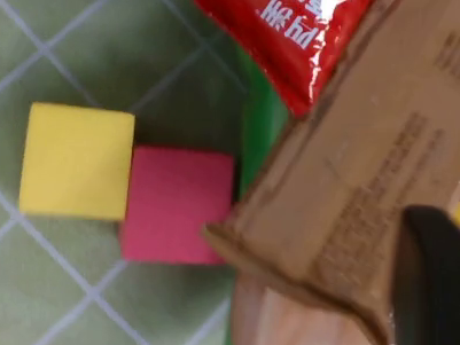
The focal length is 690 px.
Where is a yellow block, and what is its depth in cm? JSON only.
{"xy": [75, 158], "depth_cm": 23.1}
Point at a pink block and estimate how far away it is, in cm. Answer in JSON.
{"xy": [178, 203], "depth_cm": 23.6}
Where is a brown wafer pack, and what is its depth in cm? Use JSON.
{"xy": [396, 154], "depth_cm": 20.2}
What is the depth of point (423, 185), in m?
0.20
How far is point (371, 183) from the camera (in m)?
0.20
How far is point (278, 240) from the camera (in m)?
0.20
